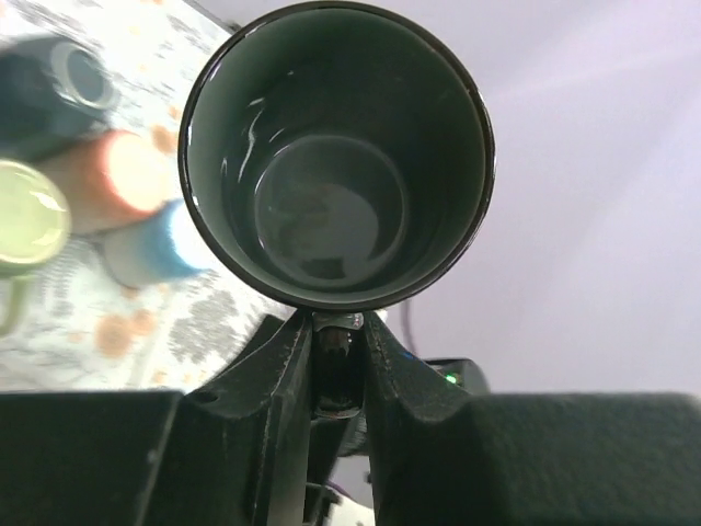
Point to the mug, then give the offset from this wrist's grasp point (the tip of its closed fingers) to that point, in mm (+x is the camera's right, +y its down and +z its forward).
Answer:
[334,164], offset (-1, -55, 6)

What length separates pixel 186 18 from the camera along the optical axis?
0.648 m

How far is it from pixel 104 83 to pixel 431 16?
569 mm

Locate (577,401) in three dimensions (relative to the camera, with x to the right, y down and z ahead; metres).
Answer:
(0.019, 0.011, 0.034)

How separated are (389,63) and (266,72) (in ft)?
0.123

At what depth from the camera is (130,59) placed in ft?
1.729

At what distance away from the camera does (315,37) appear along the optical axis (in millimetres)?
126

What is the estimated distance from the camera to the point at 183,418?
0.109 ft

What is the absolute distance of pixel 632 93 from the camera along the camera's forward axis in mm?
620

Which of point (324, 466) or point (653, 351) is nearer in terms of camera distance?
point (324, 466)

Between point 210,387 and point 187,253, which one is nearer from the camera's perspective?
point 210,387

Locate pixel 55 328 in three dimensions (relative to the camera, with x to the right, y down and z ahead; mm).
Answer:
(-264, 56, 391)

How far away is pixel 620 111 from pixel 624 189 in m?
0.115

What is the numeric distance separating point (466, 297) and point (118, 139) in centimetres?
56.5

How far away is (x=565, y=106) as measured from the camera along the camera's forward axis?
0.654 m

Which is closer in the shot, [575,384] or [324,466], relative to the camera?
[324,466]

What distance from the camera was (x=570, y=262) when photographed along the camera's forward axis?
669mm

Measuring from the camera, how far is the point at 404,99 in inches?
5.45
